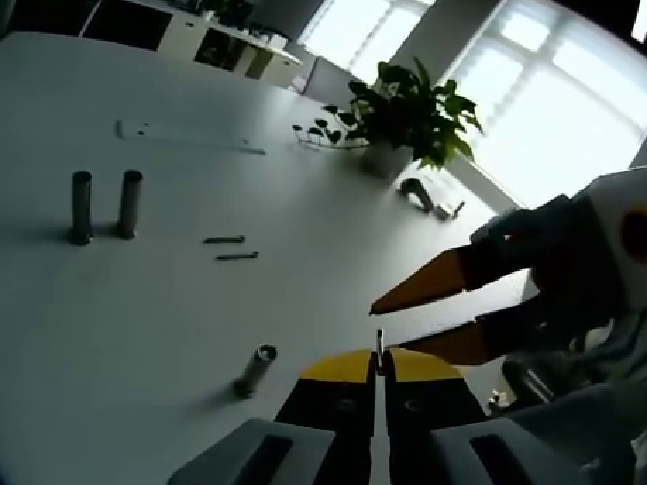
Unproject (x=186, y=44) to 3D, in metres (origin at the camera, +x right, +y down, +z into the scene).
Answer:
(-1.337, -1.717, 2.049)

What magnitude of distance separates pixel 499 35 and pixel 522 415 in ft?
9.48

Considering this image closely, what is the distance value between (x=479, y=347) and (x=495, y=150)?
246.4 centimetres

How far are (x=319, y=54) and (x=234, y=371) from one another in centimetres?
399.2

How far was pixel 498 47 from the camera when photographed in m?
1.85

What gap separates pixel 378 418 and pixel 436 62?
111.51 inches

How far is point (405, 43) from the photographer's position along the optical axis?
2382mm

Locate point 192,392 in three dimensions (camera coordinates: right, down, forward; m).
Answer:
(-0.103, 0.114, 0.190)

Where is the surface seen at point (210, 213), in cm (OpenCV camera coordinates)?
(-14.3, -3.3, 35.4)

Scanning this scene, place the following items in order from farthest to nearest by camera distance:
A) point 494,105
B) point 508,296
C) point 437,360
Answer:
point 494,105
point 508,296
point 437,360

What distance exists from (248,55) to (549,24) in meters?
3.24

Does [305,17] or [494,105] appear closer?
[494,105]

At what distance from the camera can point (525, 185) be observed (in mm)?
1908

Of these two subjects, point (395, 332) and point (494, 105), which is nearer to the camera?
point (395, 332)

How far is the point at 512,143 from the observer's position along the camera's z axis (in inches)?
76.16

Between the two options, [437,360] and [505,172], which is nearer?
[437,360]

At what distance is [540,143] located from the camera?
5.828ft

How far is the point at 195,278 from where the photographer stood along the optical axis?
10.75 inches

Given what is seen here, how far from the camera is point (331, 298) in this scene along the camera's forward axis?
13.97 inches

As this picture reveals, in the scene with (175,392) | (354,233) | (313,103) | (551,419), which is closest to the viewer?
(175,392)

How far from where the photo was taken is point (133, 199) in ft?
0.77

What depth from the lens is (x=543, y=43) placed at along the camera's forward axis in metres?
1.57

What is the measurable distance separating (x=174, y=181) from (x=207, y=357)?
0.800 feet
